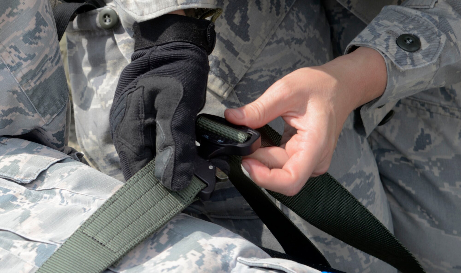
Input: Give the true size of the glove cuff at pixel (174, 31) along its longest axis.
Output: Roughly 8.1 cm at its longest.
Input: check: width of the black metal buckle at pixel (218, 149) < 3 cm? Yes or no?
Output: No.
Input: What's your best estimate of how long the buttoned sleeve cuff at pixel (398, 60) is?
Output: I make the buttoned sleeve cuff at pixel (398, 60) about 14.7 cm.
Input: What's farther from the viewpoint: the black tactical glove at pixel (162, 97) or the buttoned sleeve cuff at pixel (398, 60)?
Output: the buttoned sleeve cuff
